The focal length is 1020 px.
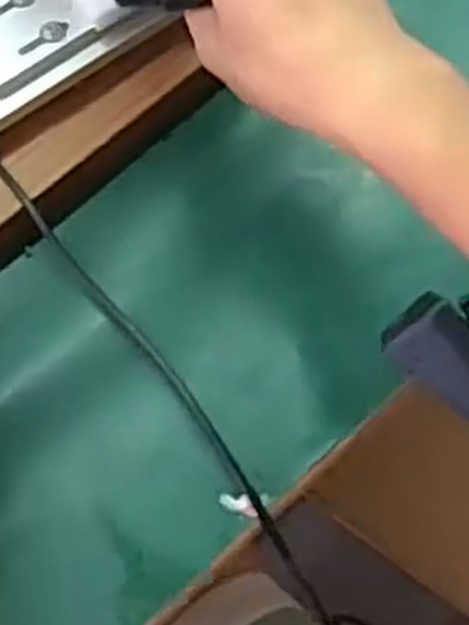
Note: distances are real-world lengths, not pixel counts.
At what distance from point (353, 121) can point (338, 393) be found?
0.164 metres

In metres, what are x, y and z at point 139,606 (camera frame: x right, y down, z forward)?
(-0.042, 0.125, 0.468)

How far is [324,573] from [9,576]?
40.8 centimetres

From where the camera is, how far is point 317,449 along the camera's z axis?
0.493 metres

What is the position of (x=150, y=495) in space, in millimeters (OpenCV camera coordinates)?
(-39, 81, 481)

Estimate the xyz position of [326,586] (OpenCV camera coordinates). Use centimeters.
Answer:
(6.6, 20.3, 83.4)

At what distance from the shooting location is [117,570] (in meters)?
0.472

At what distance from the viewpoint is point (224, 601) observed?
606 millimetres

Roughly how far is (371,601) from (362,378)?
370mm

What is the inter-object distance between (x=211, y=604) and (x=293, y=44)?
1.132 ft

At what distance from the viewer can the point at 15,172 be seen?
1.672 feet

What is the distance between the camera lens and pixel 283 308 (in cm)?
52.9

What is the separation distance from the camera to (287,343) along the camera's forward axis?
0.519 meters

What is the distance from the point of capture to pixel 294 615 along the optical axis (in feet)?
2.035

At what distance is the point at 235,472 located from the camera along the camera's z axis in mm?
482

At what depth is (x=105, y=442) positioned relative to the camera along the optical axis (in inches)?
19.24

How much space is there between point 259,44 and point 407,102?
0.063 metres

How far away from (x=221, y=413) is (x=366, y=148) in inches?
6.61
